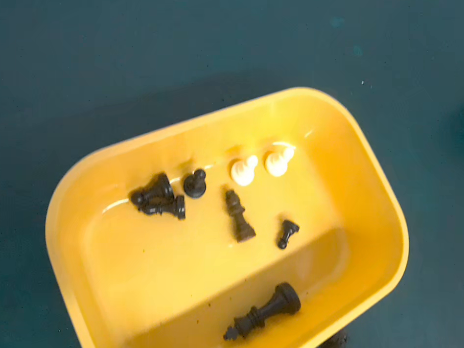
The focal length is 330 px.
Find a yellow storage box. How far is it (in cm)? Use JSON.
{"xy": [172, 275], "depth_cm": 25.6}
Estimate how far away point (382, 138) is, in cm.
36.0
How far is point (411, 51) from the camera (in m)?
0.410
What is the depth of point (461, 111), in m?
0.411
